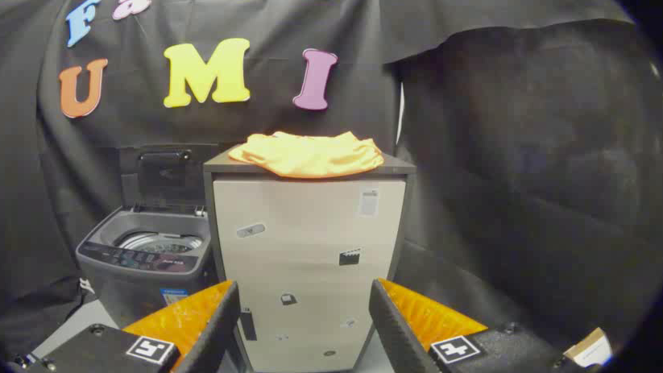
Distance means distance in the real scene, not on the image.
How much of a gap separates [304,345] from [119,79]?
4.500 feet

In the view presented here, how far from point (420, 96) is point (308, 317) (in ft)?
2.930

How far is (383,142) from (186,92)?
859 millimetres

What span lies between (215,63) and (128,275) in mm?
909

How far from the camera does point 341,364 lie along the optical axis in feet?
2.316

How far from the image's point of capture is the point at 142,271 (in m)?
0.418

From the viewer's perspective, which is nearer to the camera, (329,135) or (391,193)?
(391,193)

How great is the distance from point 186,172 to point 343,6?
102.3 centimetres

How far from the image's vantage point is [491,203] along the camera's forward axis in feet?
2.033

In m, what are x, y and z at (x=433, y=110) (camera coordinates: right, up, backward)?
(0.355, 0.293, -0.806)

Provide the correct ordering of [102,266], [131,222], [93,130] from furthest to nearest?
[93,130]
[131,222]
[102,266]

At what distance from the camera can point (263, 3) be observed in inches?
31.77

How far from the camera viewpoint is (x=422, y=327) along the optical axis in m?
0.094

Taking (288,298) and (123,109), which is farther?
(123,109)

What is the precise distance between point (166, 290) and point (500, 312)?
2.949 feet

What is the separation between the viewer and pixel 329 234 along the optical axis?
0.494 meters

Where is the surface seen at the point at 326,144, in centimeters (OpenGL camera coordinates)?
(-0.9, 9.4, -50.6)

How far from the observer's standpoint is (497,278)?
0.595m

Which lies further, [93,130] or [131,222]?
[93,130]

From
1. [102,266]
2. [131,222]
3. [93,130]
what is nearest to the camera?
[102,266]

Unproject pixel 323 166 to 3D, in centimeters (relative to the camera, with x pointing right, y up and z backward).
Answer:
(-1.3, 3.8, -42.2)

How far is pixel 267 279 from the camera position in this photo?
0.512 metres

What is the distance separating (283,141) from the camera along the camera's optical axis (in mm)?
535
